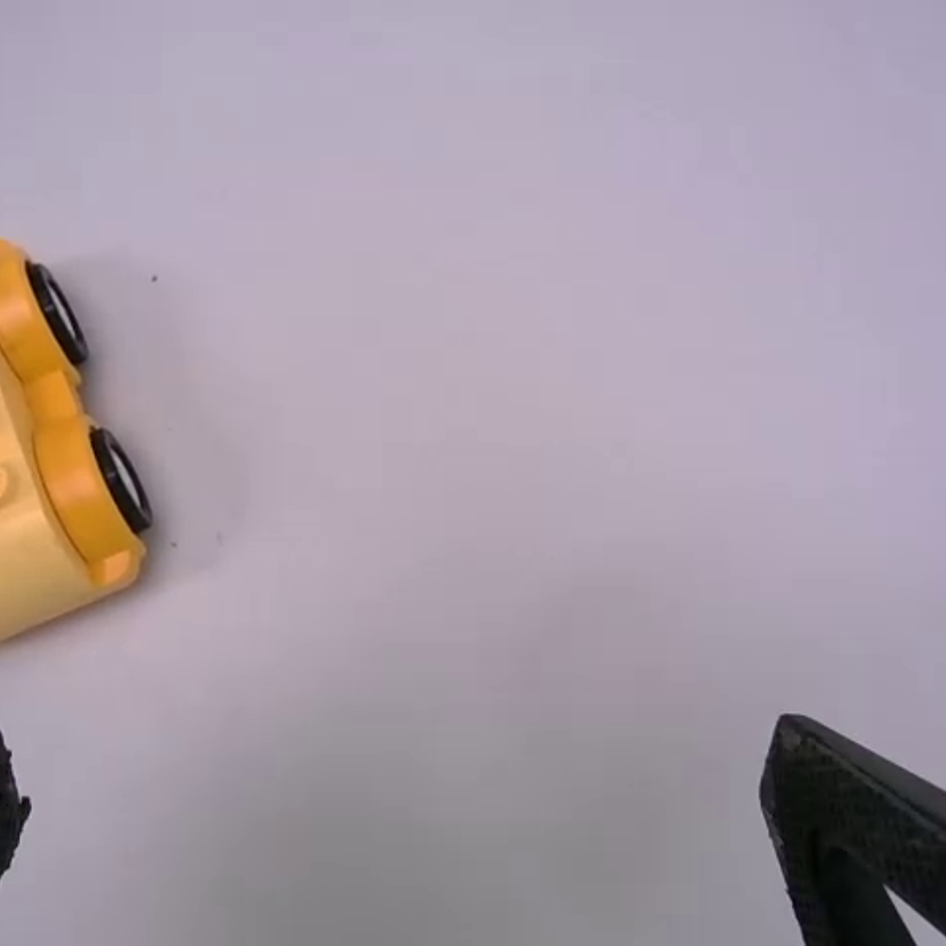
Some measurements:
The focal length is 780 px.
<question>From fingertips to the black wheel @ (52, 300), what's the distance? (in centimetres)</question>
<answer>14.4</answer>
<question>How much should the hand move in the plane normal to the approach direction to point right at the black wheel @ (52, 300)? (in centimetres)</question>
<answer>left 8.1; up 3.1</answer>
